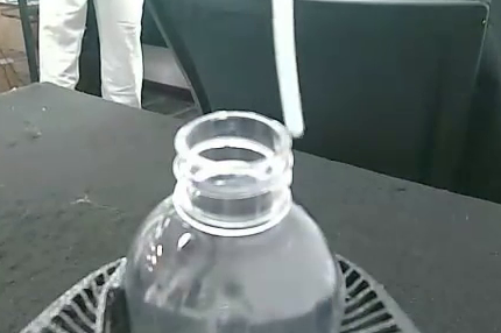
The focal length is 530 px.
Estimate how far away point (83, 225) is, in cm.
44.7
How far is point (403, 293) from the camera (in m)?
0.352
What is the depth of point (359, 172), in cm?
51.4
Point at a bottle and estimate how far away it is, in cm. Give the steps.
Pixel: (234, 290)
Opposite edges: (125, 288), (341, 288)
Size in the image = 341 - 125 = 216 px
Physical size ≈ 4.7 cm
Distance from the camera = focal length × physical size / size in the image = 530 × 4.7 / 216 = 11.5 cm
